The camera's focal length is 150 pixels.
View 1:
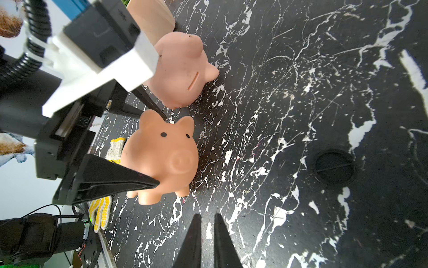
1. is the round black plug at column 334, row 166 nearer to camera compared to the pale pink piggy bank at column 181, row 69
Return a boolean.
True
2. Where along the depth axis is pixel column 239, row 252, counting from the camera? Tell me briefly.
Roughly 17.8 cm from the viewpoint.
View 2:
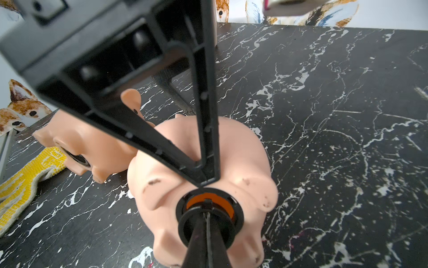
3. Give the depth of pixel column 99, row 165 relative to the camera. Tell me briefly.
Estimated at 18.3 cm.
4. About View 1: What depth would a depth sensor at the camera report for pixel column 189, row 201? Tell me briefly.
It's about 24.2 cm away.
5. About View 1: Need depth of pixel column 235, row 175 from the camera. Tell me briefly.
That's 20.9 cm.
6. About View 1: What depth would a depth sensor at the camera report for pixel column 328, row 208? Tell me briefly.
The camera is 14.4 cm from pixel column 328, row 208.
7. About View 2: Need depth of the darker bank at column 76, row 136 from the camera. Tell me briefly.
16.6 cm from the camera.
